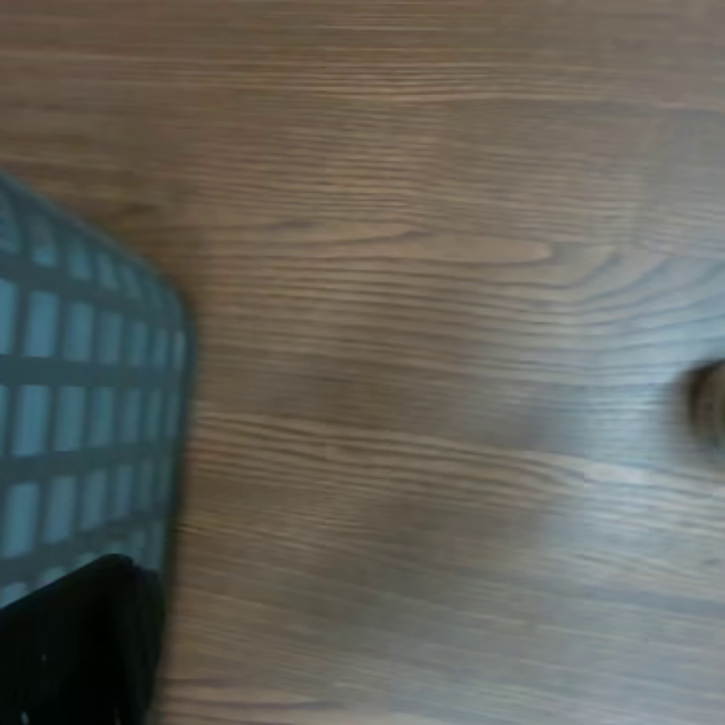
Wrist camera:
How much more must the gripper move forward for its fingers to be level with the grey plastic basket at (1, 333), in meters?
0.130 m

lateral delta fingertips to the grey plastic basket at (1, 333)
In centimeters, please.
left: 15.4 cm

